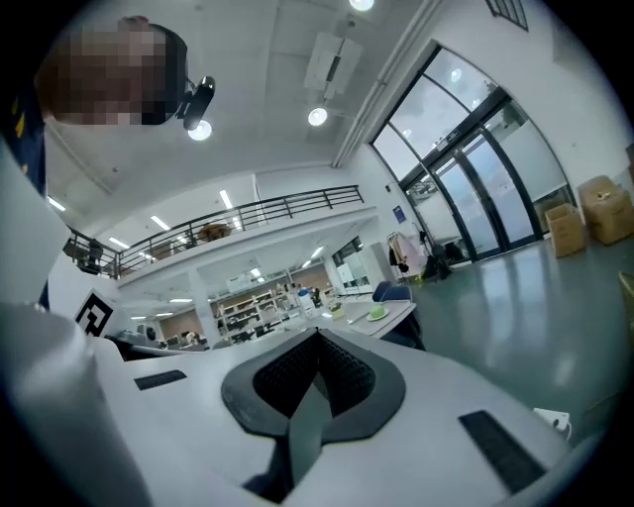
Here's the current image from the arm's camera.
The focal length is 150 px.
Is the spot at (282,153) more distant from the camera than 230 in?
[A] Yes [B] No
B
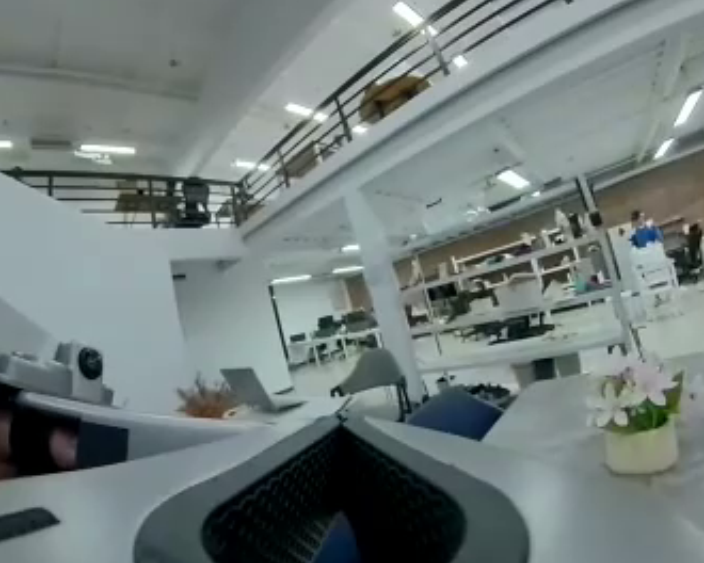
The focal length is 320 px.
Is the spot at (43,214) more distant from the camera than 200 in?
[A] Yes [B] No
B
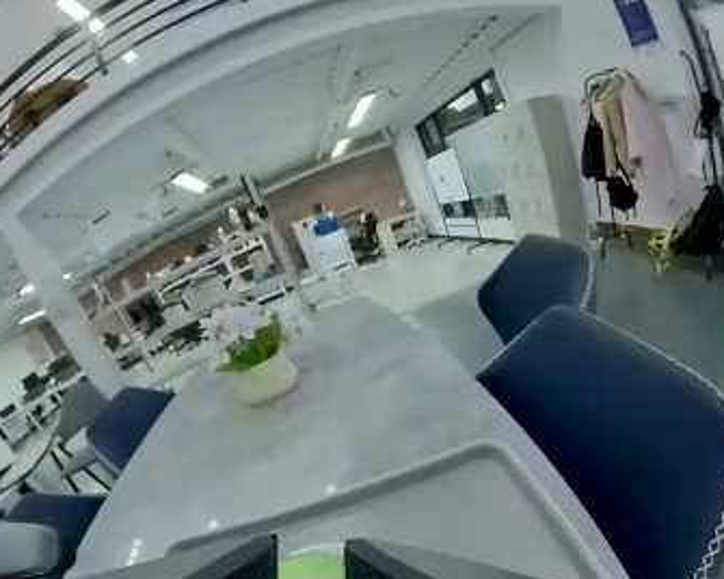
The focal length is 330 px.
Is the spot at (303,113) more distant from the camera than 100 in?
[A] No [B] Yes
B
